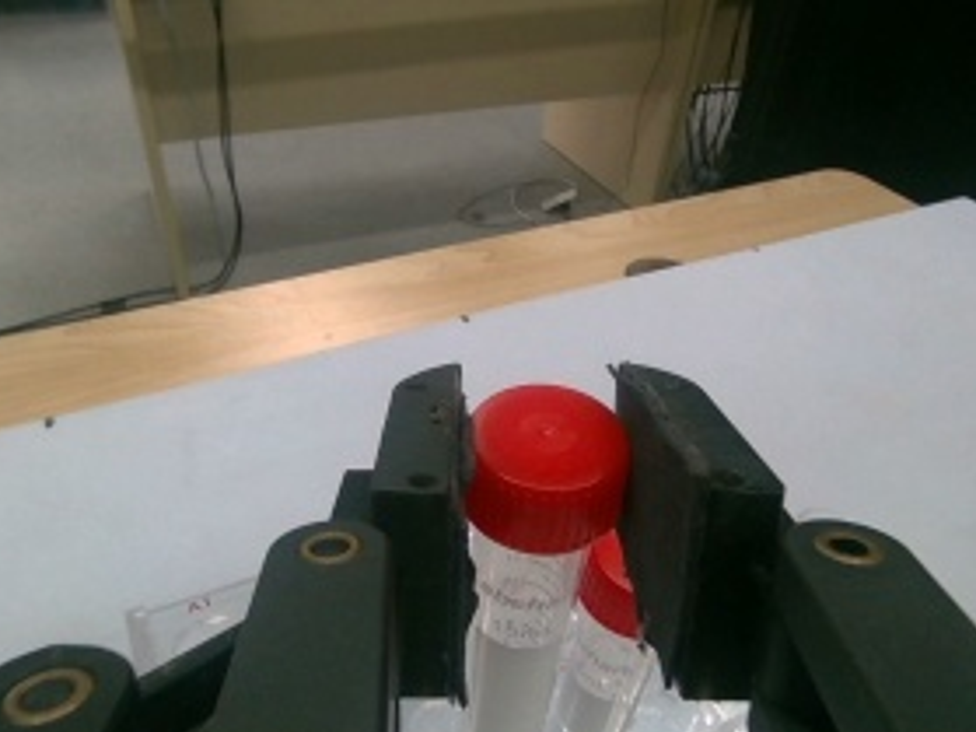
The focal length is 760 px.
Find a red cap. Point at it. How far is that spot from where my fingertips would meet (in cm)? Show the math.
Where the fingertips would meet: pixel (528, 433), depth ~ 11.2 cm
Red cap: pixel (547, 488), depth ~ 9.5 cm
Forward = object depth - fingertip depth = 9.5 - 11.2 = -1.7 cm
Right of the fingertips ~ 0.1 cm
Down from the fingertips ~ 0.6 cm
Straight-line distance = sqrt(forward**2 + right**2 + down**2) = sqrt((-1.7)**2 + 0.1**2 + 0.6**2) = 1.8 cm
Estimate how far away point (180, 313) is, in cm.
42.0
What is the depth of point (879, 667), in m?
0.06
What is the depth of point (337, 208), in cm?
192.3
